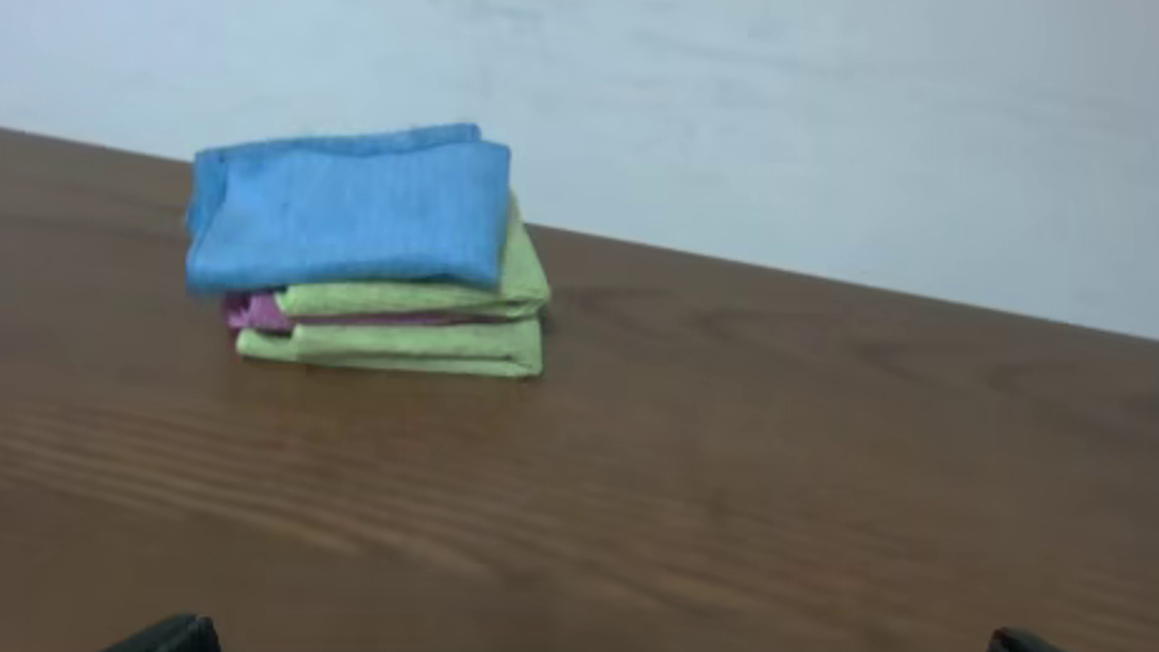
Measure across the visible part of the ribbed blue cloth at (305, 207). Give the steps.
Actual size ≈ 17.3 cm
Edge pixels: (188, 209), (507, 206)
Size in pixels = √((507 - 188)² + (209 - 206)²) = 319 px
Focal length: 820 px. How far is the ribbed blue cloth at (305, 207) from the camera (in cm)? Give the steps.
Distance = focal length × actual size / size in pixels = 820 × 17.3 / 319 = 44.5 cm
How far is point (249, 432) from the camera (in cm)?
40.1
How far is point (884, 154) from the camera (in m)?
0.619
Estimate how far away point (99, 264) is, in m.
0.503
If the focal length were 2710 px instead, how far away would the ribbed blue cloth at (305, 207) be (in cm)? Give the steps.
Distance = focal length × actual size / size in pixels = 2710 × 17.3 / 319 = 147.0 cm
